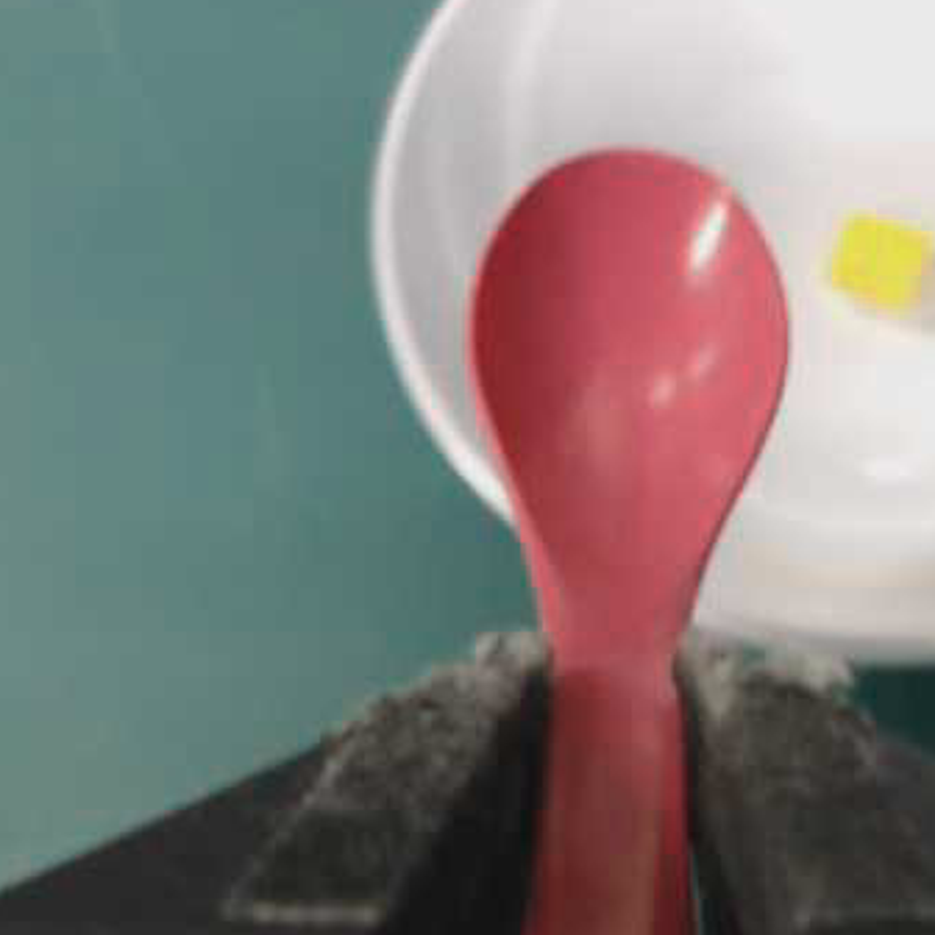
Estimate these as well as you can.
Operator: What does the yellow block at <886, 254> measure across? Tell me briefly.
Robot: Around 0.016 m across.
